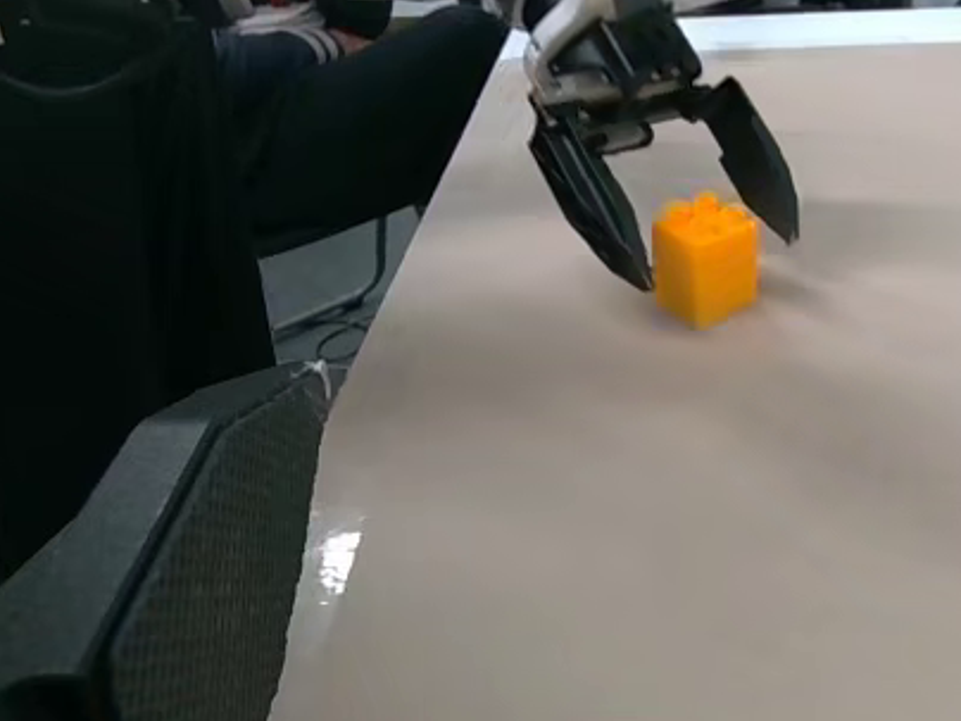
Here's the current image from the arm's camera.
- Estimate how far from the lens the yellow-orange cube is. [millimetres]
- 342 millimetres
- Can I get the width of the yellow-orange cube (millimetres)?
- 38 millimetres
